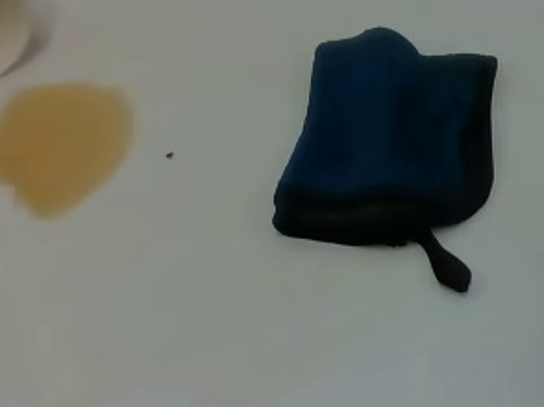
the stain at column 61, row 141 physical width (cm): 7.9
